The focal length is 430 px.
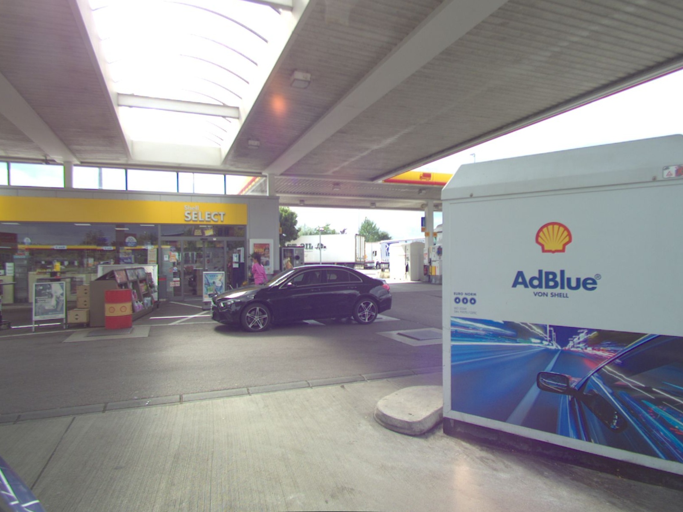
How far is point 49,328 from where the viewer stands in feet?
33.7

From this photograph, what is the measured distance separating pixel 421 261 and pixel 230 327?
62.5ft

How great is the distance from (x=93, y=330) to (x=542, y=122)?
1037 cm

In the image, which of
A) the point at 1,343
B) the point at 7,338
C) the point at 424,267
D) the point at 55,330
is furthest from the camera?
the point at 424,267

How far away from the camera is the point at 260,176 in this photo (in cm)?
1750

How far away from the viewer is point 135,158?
14.8 metres

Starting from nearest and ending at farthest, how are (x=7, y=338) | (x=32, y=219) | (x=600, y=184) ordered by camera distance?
(x=600, y=184) → (x=7, y=338) → (x=32, y=219)

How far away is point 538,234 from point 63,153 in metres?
14.6

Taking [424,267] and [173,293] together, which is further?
[424,267]

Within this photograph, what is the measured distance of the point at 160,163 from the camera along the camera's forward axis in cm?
1512

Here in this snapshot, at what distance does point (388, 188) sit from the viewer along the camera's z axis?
21886mm

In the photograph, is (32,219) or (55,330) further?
(32,219)

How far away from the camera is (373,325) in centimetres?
1036

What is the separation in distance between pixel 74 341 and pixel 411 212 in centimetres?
2575

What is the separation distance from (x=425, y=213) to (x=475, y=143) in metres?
23.4

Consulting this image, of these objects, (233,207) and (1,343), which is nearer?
(1,343)

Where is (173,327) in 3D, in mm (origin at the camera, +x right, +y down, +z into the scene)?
(-4136, 1701, 10435)

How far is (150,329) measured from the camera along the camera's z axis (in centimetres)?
998

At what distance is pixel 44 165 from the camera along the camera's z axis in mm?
14601

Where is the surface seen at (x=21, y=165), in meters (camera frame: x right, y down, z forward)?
(-10.95, -3.02, 14.35)

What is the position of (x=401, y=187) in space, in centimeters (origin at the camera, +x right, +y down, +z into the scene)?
(309, -339, 2194)

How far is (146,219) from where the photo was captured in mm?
15426

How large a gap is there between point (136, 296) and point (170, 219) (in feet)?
14.8
